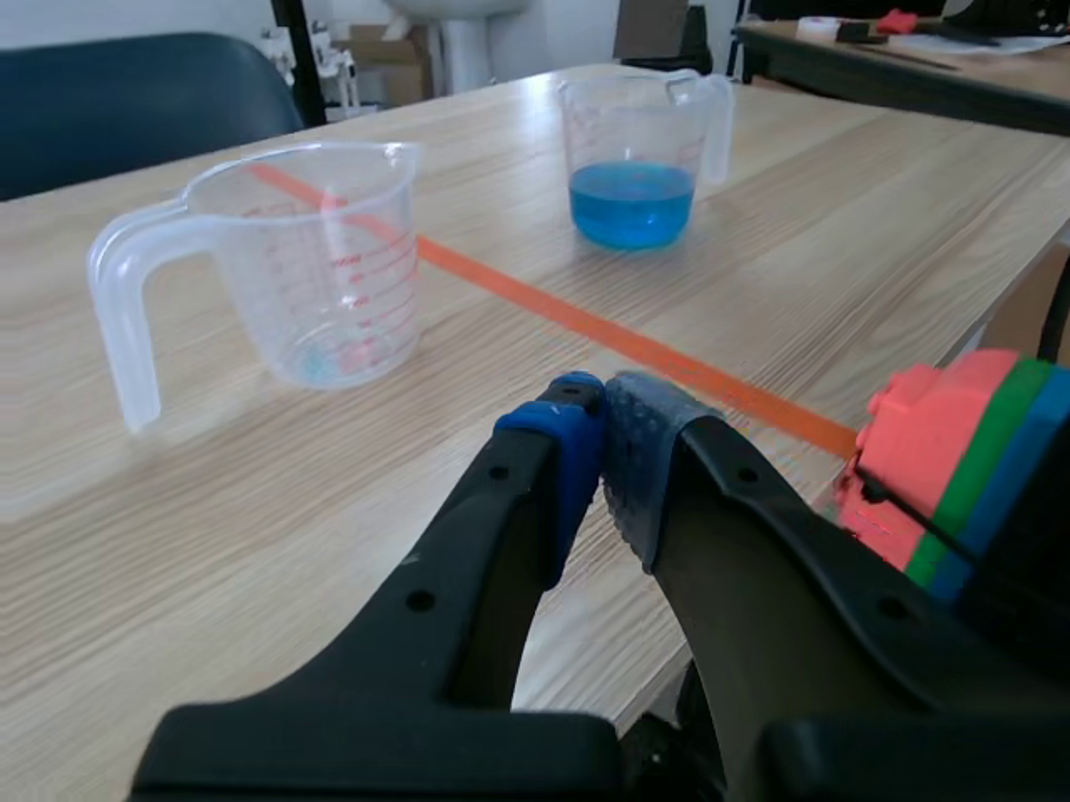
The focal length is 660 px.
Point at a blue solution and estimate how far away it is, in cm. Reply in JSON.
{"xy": [629, 204], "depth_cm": 38.6}
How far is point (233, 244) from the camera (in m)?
0.236
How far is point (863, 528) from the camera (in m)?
0.243
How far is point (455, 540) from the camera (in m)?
0.083
